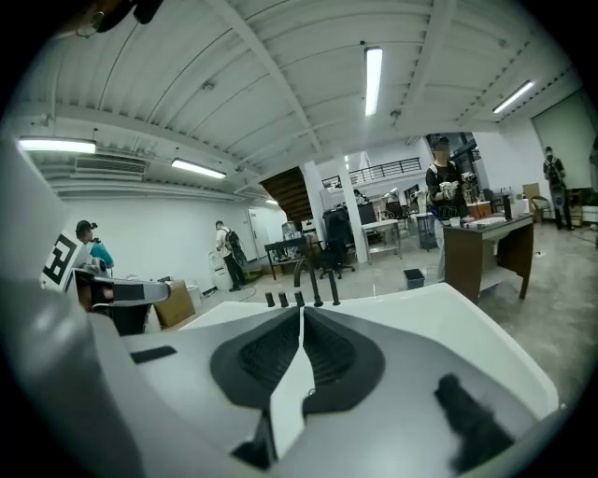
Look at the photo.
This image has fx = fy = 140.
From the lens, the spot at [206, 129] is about 1.67 meters away.
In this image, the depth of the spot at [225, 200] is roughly 4.36 meters.
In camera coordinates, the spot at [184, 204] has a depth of 3.01 meters.
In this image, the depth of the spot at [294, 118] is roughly 2.03 meters.
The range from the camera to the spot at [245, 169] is 2.98 meters.
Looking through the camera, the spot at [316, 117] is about 2.09 meters away.
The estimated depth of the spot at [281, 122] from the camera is 2.08 meters.
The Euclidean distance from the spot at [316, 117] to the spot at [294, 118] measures 0.40 meters.
